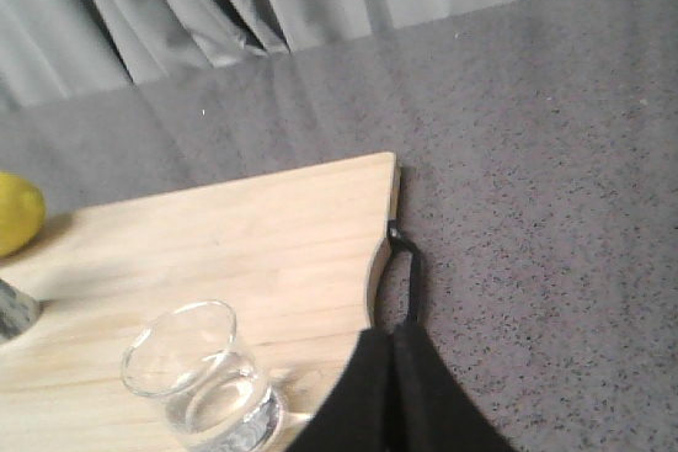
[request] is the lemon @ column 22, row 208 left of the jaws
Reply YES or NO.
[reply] YES.
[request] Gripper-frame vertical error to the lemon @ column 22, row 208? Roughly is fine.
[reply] 9cm down.
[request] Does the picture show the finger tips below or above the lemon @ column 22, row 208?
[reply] Below.
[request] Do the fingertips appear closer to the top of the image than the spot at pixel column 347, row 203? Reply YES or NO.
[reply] NO.
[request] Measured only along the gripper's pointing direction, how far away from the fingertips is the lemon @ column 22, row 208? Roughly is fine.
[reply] Approx. 33cm.
